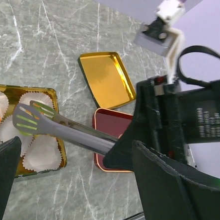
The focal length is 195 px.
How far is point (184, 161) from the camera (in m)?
0.183
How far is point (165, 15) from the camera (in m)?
0.176
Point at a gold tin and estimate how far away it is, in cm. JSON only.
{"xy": [9, 89], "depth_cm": 38.1}
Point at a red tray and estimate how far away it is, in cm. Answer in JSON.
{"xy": [110, 119], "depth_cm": 55.2}
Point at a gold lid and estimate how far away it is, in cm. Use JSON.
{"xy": [106, 79], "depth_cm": 59.7}
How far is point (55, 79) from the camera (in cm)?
49.3
